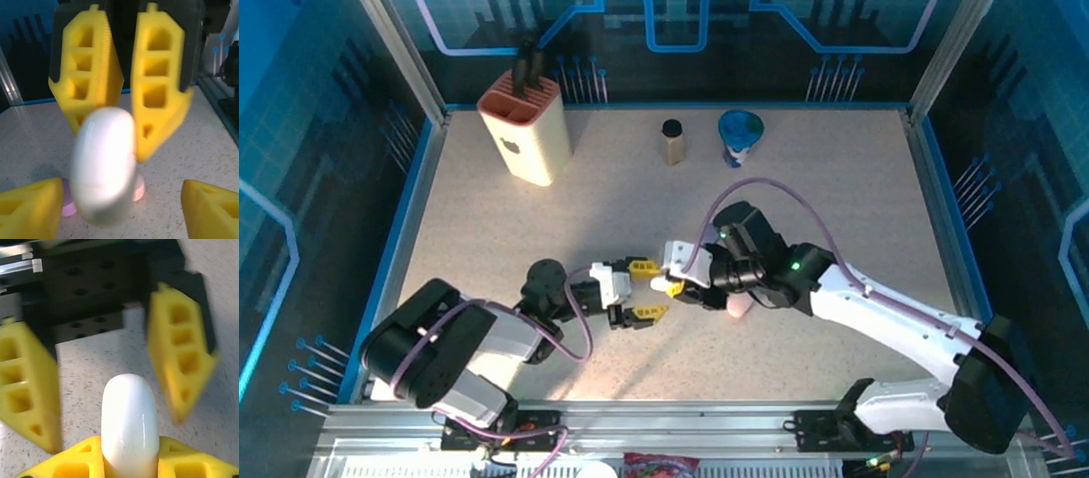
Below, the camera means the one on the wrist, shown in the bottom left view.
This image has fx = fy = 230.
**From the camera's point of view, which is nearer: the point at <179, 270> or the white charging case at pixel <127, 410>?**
The white charging case at pixel <127, 410>, it seems.

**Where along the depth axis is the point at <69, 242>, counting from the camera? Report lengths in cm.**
Roughly 12.0cm from the viewpoint.

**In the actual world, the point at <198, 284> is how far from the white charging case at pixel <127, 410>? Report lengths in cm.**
Roughly 7.5cm.

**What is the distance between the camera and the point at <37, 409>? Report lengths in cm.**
Roughly 10.3cm from the viewpoint.

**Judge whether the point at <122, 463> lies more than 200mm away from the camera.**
no

